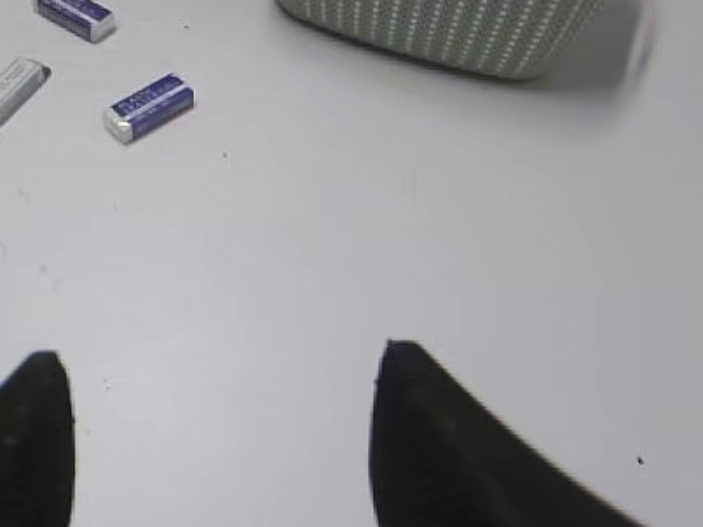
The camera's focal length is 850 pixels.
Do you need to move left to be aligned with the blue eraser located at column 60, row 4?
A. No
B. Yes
B.
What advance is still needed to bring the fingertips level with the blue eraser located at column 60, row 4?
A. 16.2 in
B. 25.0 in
A.
